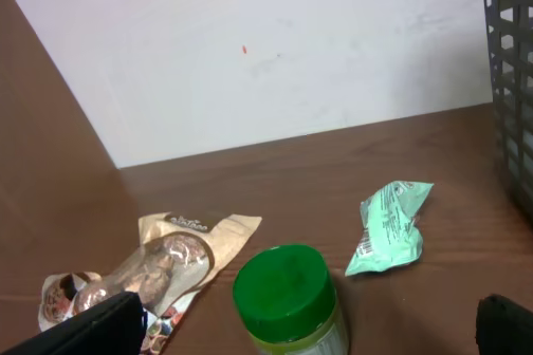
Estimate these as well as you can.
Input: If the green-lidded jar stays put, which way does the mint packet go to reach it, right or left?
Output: left
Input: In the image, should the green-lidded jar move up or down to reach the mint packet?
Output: up
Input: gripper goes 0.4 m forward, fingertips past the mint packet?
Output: yes
